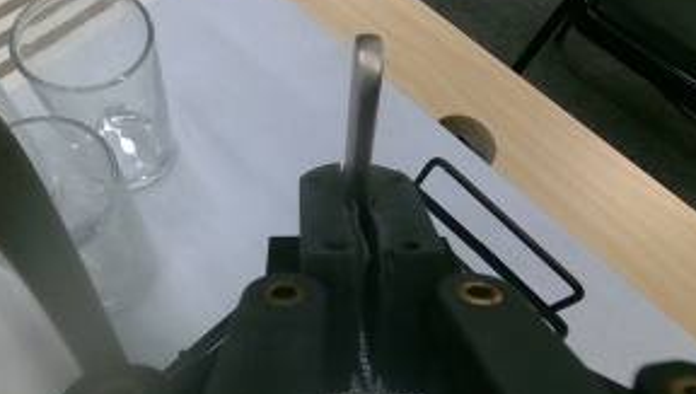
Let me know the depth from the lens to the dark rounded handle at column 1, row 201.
10.2 centimeters
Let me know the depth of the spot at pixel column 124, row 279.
24.8 centimeters
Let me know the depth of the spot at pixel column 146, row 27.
23.6 centimeters
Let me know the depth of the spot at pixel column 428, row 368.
8.1 centimeters
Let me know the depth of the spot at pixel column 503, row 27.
132.9 centimeters
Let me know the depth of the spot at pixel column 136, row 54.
26.6 centimeters
